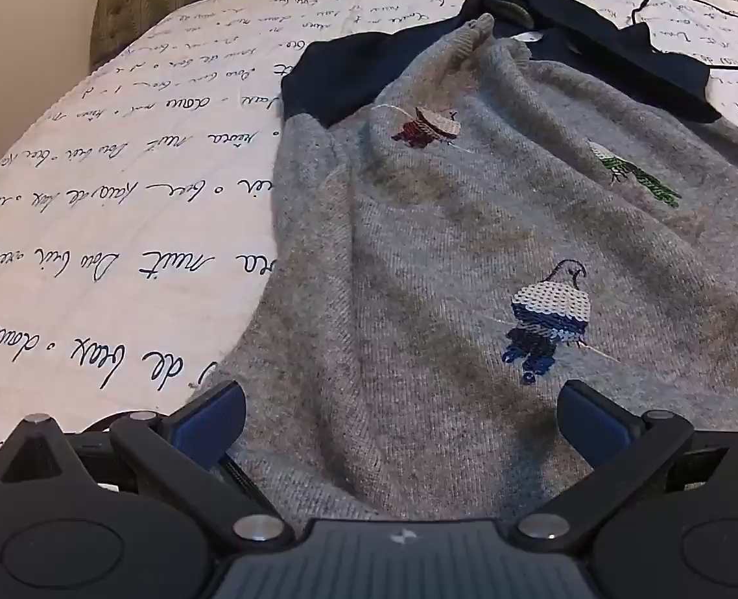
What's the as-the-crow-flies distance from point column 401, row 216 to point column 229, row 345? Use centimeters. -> The vector from point column 401, row 216 to point column 229, row 345 has a length of 11.0 centimeters.
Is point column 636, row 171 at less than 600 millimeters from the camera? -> yep
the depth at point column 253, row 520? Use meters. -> The camera sees point column 253, row 520 at a depth of 0.066 meters.
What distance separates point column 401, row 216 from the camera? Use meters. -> In camera coordinates, point column 401, row 216 has a depth of 0.252 meters.
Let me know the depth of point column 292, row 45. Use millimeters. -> Point column 292, row 45 sits 474 millimeters from the camera.
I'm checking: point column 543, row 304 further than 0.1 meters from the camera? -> yep
